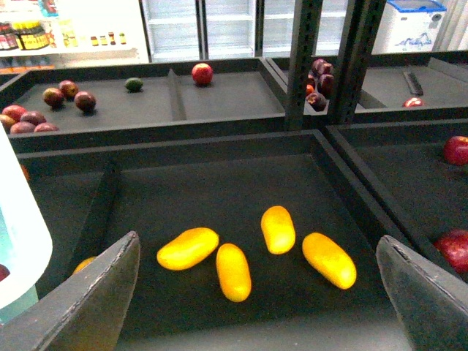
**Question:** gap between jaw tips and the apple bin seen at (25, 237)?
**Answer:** 20.4 cm

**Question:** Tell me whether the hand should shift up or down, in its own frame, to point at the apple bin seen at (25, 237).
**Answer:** down

